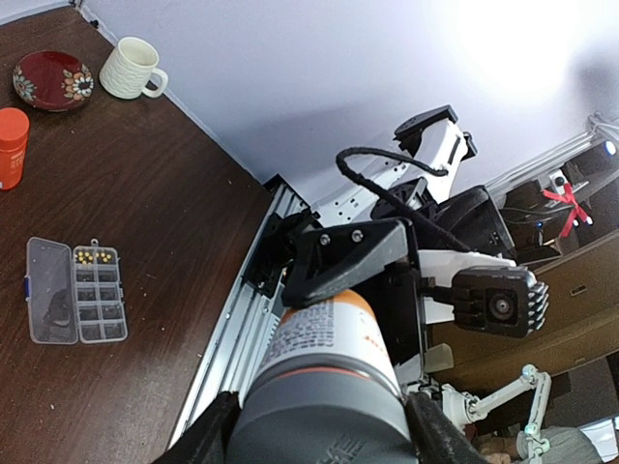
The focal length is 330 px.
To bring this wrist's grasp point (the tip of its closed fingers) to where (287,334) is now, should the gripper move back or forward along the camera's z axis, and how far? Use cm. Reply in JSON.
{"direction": "forward", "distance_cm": 1.8}

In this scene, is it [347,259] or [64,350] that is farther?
[64,350]

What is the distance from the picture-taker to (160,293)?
437 millimetres

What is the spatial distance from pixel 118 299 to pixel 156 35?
588 mm

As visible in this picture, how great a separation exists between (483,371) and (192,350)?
261.2 centimetres

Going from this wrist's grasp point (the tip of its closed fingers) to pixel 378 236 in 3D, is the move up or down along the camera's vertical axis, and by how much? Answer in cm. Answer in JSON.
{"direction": "up", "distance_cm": 5.6}

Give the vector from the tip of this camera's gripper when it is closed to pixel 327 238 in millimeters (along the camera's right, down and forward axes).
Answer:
(4, -55, 103)

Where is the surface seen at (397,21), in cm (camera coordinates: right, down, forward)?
(14.8, -41.5, 50.6)

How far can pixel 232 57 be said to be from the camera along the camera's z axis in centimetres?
59.9

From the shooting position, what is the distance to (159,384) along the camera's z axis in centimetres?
37.5

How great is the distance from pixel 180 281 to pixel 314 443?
1.507 ft

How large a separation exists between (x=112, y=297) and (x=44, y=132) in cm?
28.9

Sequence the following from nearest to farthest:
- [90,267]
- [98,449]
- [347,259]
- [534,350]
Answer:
[347,259] < [98,449] < [90,267] < [534,350]

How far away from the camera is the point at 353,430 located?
0.07m

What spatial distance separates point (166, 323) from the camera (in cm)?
42.6

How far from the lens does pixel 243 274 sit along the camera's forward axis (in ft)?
1.90

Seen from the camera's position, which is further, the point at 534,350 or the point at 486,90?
the point at 534,350

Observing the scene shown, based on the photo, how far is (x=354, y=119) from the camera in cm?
65.6

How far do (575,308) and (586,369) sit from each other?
597 mm

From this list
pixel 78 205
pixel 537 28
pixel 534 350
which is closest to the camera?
pixel 78 205

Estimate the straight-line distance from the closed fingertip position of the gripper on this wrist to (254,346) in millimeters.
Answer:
463

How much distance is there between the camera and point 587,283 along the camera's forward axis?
204.9 centimetres

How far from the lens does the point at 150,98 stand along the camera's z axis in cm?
56.8

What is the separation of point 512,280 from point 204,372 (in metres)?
0.43

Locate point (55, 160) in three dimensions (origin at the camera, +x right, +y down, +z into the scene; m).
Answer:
(-0.394, -0.122, 0.369)

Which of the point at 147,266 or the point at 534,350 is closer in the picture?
the point at 147,266

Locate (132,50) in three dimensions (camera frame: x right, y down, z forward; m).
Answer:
(-0.359, -0.368, 0.482)
